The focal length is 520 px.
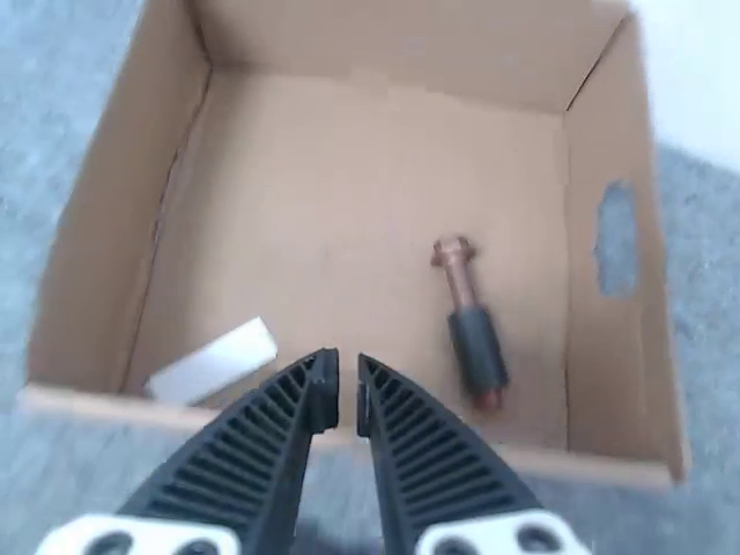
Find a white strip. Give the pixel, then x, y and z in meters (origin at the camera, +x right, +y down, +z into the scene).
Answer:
(214, 362), at (-0.068, 0.034, 0.212)

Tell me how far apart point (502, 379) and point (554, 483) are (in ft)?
0.158

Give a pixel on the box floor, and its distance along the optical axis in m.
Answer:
(348, 208), 0.243 m

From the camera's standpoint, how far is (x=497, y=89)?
26.0 centimetres

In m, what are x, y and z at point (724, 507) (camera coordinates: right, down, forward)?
(0.142, 0.095, 0.215)

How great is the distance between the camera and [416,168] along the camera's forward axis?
0.833ft

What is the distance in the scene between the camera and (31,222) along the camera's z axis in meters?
0.228

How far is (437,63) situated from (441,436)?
0.199 m

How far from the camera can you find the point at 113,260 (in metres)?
0.193

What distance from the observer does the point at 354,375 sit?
0.218m

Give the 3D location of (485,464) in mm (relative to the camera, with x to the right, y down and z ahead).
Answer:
(18, 33, 92)

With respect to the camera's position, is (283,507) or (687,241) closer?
(283,507)

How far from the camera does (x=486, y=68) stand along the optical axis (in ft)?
0.815

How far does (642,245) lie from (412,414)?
0.125 m

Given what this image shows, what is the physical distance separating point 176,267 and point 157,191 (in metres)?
0.033

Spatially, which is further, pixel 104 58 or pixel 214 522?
pixel 104 58

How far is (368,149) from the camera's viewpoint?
0.836 feet

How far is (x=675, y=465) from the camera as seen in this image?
0.155 m

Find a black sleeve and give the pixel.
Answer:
[473,330]

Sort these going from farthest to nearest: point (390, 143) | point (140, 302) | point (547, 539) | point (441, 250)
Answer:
point (390, 143), point (441, 250), point (140, 302), point (547, 539)
